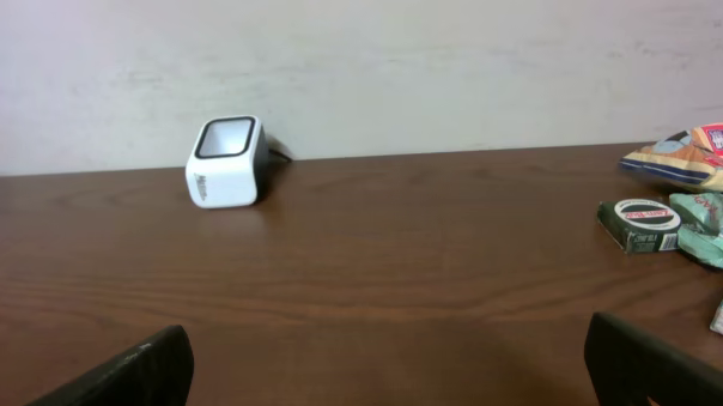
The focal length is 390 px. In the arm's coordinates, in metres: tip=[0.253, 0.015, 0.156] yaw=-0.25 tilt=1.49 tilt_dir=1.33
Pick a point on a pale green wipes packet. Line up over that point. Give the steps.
Pale green wipes packet: at (722, 238)
Spot straight below the gripper: below the image
Gap right in the image ≈ 0.287 m
Gap up in the image ≈ 0.221 m
Image right, in the arm's axes = (cos(yaw), sin(yaw)) = (cos(-0.25), sin(-0.25)) = (0.969, -0.247)
Image up, in the arm's axes = (-sin(yaw), cos(yaw)) = (0.247, 0.969)
Move = gap right * image right + gap up * image up = 0.287 * (0.969, -0.247) + 0.221 * (0.247, 0.969) = (0.333, 0.143) m
New position = tip + move = (0.253, 0.015) + (0.333, 0.143) = (0.586, 0.158) m
Distance to move = sqrt(0.333^2 + 0.143^2) = 0.362 m
Lined up before the move (within 0.02 m)? 0.362 >= 0.02, so no
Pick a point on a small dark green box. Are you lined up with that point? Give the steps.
Small dark green box: at (639, 220)
Spot straight below the gripper: below the image
Gap right in the image ≈ 0.240 m
Gap up in the image ≈ 0.263 m
Image right, in the arm's axes = (cos(yaw), sin(yaw)) = (cos(-0.25), sin(-0.25)) = (0.969, -0.247)
Image up, in the arm's axes = (-sin(yaw), cos(yaw)) = (0.247, 0.969)
Move = gap right * image right + gap up * image up = 0.240 * (0.969, -0.247) + 0.263 * (0.247, 0.969) = (0.298, 0.196) m
New position = tip + move = (0.253, 0.015) + (0.298, 0.196) = (0.551, 0.211) m
Distance to move = sqrt(0.298^2 + 0.196^2) = 0.357 m
Lined up (within 0.02 m)? 0.357 >= 0.02, so no
